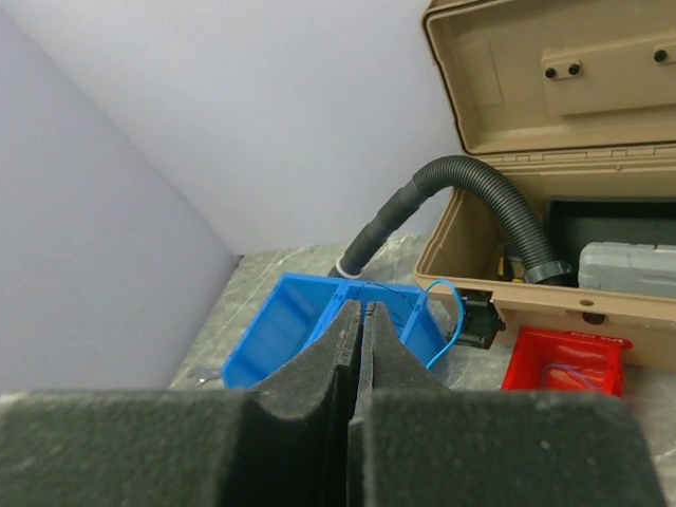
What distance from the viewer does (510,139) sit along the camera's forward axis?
666 mm

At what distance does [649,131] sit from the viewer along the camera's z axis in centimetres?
54.8

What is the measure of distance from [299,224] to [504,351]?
541 millimetres

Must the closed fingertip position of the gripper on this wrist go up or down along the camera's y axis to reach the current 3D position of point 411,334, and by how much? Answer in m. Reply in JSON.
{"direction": "down", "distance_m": 0.095}

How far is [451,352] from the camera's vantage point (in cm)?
70.0

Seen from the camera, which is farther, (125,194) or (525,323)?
(125,194)

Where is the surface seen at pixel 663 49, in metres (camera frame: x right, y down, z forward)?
(0.361, -0.227, 0.471)

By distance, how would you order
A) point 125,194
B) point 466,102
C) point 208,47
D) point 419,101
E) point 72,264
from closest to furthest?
point 466,102 → point 419,101 → point 208,47 → point 72,264 → point 125,194

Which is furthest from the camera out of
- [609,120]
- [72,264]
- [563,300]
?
[72,264]

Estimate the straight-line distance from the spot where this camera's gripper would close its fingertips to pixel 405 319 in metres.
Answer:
0.597

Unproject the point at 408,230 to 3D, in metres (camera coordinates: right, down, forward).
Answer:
(0.145, -0.046, 0.930)

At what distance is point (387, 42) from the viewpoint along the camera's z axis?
2.127 ft

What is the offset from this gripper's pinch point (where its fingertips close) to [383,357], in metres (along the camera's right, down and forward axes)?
(0.001, 0.003, -0.056)

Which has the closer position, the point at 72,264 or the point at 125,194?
the point at 72,264

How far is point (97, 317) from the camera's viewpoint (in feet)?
2.999

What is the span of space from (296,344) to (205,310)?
34.8cm

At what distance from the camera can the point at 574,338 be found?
1.758 feet

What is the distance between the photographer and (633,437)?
0.097 ft

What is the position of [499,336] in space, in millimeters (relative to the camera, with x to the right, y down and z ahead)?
(232, 119, 639)

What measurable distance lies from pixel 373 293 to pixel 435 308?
124mm

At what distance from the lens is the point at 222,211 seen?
1.093 m

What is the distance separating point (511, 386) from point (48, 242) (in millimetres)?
807

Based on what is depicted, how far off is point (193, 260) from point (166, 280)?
88 mm

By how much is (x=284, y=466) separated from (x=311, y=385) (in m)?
0.032

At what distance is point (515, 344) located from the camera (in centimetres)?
57.0

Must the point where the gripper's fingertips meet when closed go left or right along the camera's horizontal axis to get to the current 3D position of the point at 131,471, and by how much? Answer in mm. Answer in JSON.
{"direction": "left", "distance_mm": 22}

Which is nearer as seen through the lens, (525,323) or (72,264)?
(525,323)
